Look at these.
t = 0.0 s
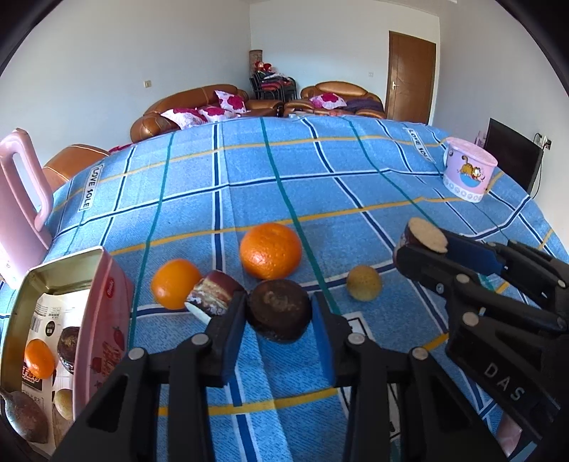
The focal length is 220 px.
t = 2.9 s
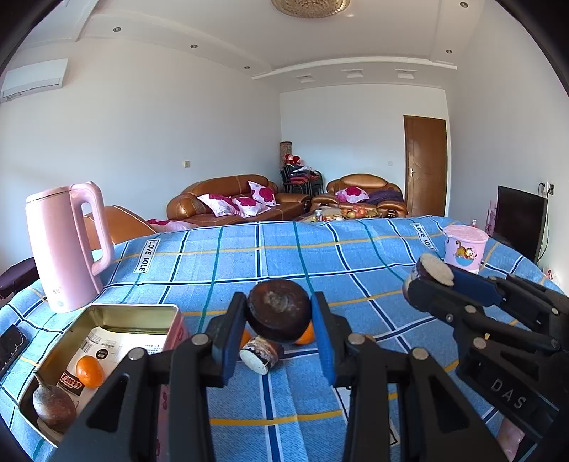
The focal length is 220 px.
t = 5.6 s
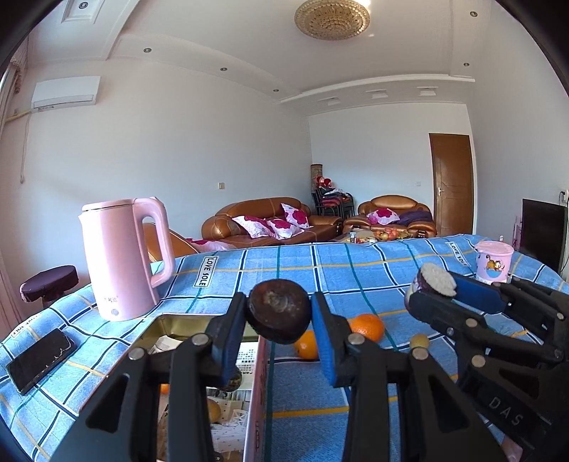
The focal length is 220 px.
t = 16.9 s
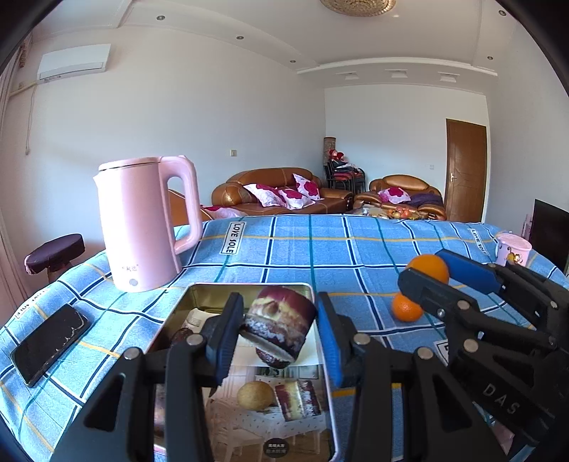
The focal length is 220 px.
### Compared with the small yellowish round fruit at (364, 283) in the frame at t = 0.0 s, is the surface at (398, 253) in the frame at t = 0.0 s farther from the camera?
No

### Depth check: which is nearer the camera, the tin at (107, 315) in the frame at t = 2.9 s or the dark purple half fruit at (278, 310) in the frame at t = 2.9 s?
The dark purple half fruit, it seems.

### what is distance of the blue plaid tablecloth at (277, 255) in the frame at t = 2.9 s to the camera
Looks like 39.4 cm.

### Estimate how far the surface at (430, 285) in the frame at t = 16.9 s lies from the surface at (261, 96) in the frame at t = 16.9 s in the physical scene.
349.1 cm or so.

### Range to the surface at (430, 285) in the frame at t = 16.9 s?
Maybe 9.6 cm.

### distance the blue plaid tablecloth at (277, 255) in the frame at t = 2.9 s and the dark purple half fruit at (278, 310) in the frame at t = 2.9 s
Looks like 28.6 cm.

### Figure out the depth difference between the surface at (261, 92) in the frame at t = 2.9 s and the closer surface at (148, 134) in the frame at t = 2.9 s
Roughly 160.3 cm farther from the camera.

